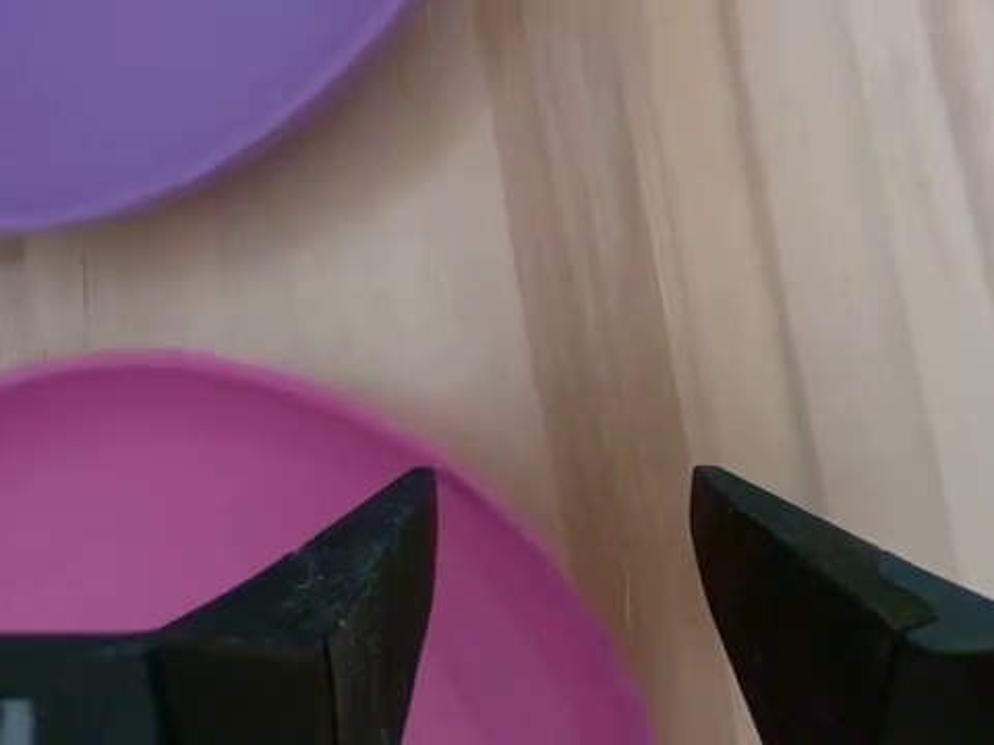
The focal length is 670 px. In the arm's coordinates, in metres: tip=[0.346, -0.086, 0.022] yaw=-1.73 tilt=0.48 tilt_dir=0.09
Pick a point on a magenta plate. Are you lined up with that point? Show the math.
Magenta plate: at (106, 483)
Spot straight below the gripper: (578, 480)
Offset right in the image ≈ -0.099 m
Offset up in the image ≈ -0.001 m
Image right, in the arm's axes = (cos(yaw), sin(yaw)) = (cos(-1.73), sin(-1.73)) = (-0.159, -0.987)
Image up, in the arm's axes = (-sin(yaw), cos(yaw)) = (0.987, -0.159)
Move = offset right · image right + offset up · image up = -0.099 · (-0.159, -0.987) + (-0.001) · (0.987, -0.159) = (0.015, 0.098) m
Target = tip + move = (0.346, -0.086) + (0.015, 0.098) = (0.361, 0.012) m
Length of the move = √(0.015² + 0.098²) = 0.099 m
Lined up (within 0.02 m)? 0.099 ≥ 0.02, so no
